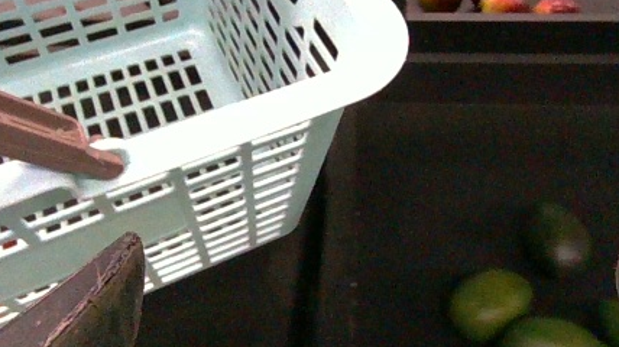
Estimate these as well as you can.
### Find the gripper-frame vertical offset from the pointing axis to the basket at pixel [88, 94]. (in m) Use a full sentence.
The up/down move of the end effector in its own frame that lines it up with the basket at pixel [88, 94] is 0.128 m down.

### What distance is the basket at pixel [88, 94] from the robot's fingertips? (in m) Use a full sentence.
The basket at pixel [88, 94] is located 0.393 m from the end effector's fingertips.

